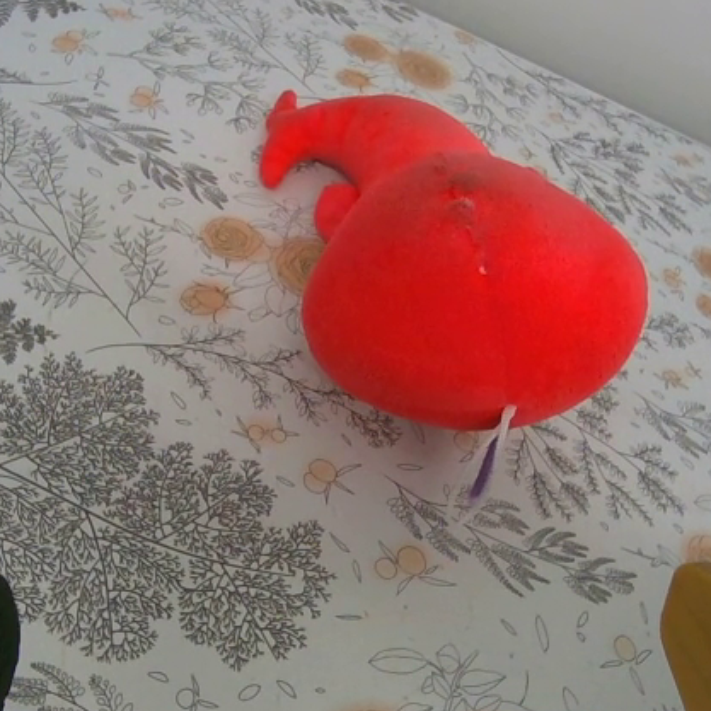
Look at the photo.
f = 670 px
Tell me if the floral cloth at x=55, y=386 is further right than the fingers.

no

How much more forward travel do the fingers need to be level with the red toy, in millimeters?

roughly 136 mm

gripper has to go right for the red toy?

yes

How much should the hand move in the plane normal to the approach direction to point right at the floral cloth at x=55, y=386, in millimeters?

left 107 mm / down 51 mm

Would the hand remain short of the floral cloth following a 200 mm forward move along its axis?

no

